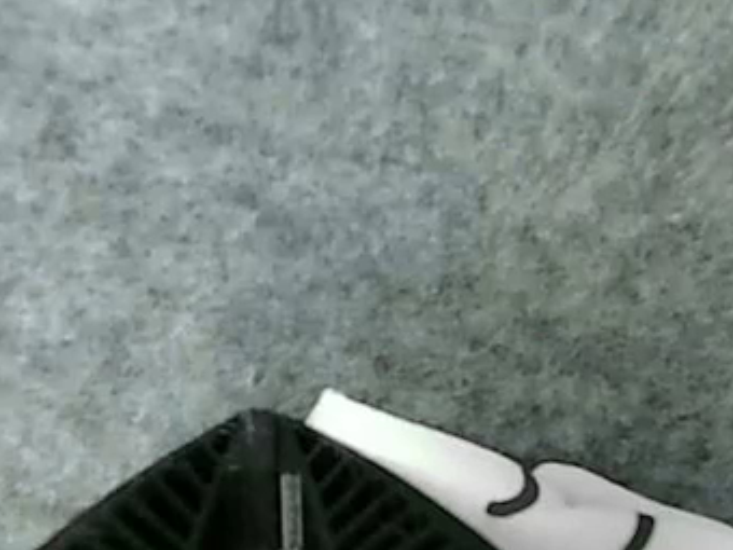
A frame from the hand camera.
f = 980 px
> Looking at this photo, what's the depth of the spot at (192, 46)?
106 mm
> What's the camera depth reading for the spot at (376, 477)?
111 mm
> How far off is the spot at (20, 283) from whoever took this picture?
111 mm
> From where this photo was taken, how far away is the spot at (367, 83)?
110 mm
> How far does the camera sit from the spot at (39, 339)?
113 mm
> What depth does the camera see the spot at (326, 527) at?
105 mm
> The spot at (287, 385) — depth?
118 mm
